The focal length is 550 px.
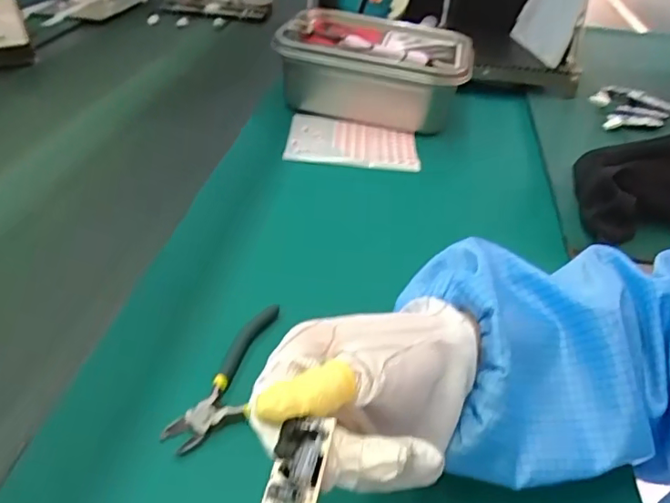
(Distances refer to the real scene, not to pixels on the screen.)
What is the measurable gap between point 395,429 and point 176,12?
1051 mm

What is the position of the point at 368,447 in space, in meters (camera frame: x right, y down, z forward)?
(0.013, 0.078, 0.220)

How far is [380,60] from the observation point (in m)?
0.635

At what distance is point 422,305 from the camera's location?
0.944 feet

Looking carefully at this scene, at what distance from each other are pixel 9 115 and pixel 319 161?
495mm

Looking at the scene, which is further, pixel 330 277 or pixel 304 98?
pixel 330 277

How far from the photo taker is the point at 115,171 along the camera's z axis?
0.685 m

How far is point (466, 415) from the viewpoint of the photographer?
28.0 centimetres

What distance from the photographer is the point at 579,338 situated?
315 mm

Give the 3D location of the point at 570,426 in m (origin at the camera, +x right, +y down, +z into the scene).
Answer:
(0.132, 0.098, 0.303)

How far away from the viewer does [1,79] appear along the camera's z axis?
807 mm

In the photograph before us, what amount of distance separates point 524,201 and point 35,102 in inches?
28.37

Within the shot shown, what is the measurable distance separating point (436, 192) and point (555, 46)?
0.390m

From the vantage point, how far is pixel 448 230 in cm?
75.4

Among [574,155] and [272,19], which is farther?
[272,19]

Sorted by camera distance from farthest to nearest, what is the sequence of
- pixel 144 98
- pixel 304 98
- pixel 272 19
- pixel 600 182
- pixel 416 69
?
pixel 272 19, pixel 144 98, pixel 304 98, pixel 416 69, pixel 600 182

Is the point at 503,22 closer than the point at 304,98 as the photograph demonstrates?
No

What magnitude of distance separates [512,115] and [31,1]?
0.931 meters

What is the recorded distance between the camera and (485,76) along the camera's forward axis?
786 mm

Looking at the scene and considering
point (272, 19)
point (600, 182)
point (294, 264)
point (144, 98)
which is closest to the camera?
point (600, 182)

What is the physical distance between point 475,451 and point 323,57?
50.1 cm

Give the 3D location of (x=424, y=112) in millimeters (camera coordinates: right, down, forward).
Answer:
(111, -172, 671)

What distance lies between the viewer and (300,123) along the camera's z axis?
688mm
